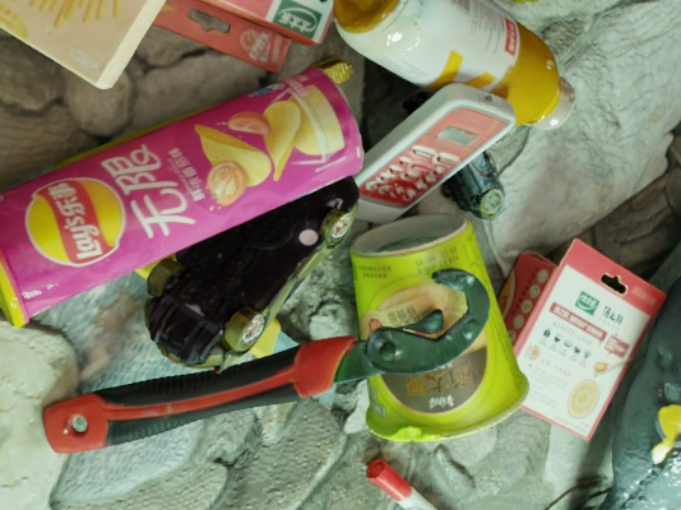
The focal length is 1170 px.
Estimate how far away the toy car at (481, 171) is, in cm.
77.8
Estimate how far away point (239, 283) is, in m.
0.670
